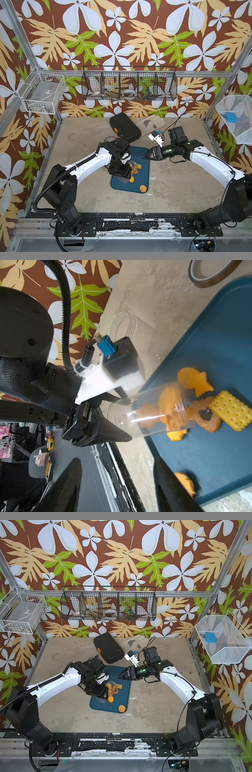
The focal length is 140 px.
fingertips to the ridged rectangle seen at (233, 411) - 19.2 cm
